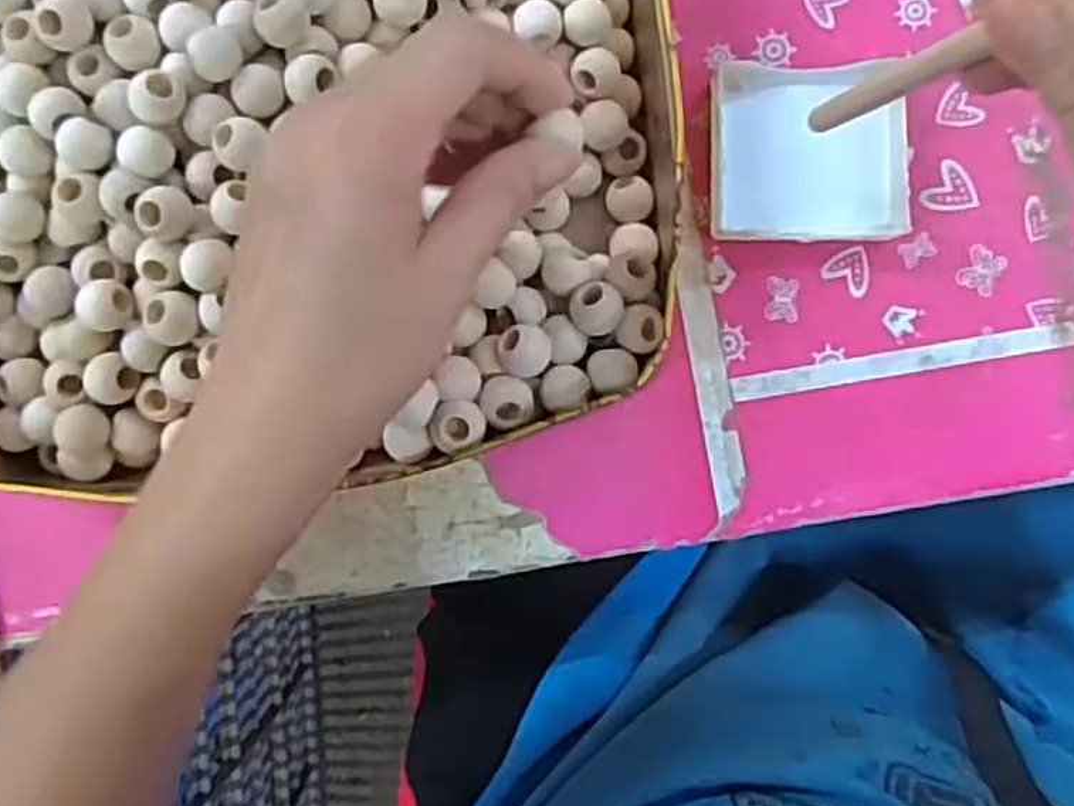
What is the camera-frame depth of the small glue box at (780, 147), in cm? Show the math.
Edge pixels: (710, 152), (910, 152)
Real span across the view ≈ 8.1 cm
Apparent span = 910 − 710 = 200 px
Focal length ≈ 910 px
Depth = focal length × real span ÷ apparent span = 910 × 8.1 ÷ 200 = 36.9 cm
